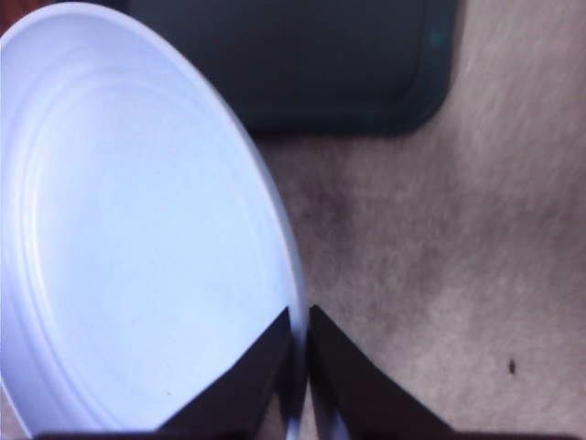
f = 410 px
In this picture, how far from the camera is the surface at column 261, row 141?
~9 inches
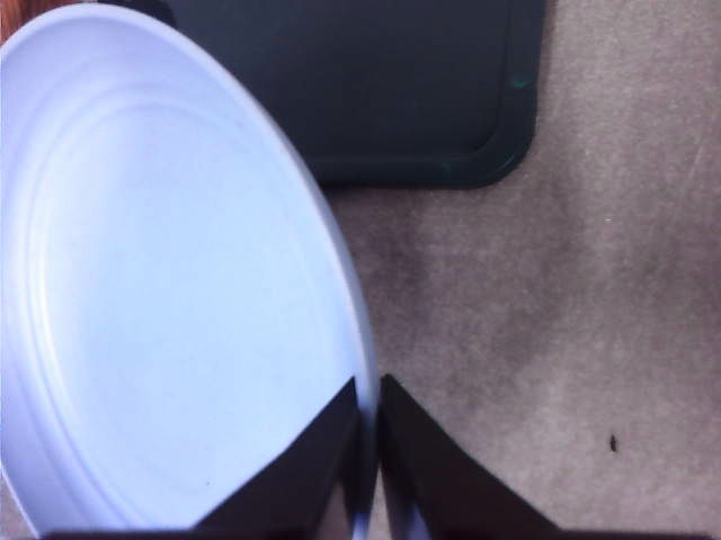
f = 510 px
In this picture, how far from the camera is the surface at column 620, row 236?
~7 inches
